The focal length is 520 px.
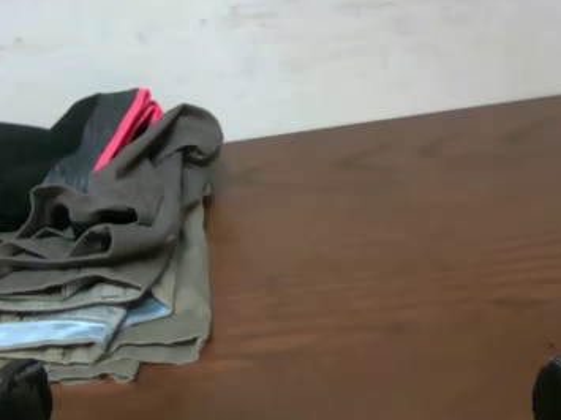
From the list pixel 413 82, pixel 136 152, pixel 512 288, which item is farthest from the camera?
pixel 413 82

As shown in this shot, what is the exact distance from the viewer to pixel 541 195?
1.530ft

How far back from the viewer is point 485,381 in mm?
297

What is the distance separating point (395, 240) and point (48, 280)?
0.261 m

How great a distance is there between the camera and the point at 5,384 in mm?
83

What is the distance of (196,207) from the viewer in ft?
1.473

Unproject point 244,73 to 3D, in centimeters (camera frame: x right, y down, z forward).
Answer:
(-4.2, -15.6, 58.7)

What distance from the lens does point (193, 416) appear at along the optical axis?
294 millimetres

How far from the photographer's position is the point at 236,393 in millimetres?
305

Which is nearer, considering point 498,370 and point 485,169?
point 498,370

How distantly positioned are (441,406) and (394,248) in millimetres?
153

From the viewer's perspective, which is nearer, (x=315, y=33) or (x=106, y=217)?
(x=106, y=217)

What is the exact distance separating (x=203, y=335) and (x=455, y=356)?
0.530ft

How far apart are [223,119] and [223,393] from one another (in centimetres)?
37.6

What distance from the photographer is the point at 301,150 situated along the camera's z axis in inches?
23.19

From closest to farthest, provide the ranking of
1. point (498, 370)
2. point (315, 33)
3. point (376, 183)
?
point (498, 370), point (376, 183), point (315, 33)

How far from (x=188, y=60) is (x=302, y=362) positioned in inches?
14.86

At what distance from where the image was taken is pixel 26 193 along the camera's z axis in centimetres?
38.7

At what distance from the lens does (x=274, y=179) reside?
0.536m

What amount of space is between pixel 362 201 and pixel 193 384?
0.790 feet

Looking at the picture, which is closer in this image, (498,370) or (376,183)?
(498,370)

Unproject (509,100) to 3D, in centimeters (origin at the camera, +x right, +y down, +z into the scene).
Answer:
(30.4, -14.6, 66.9)

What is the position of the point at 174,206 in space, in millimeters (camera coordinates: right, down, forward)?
(-75, -3, 367)
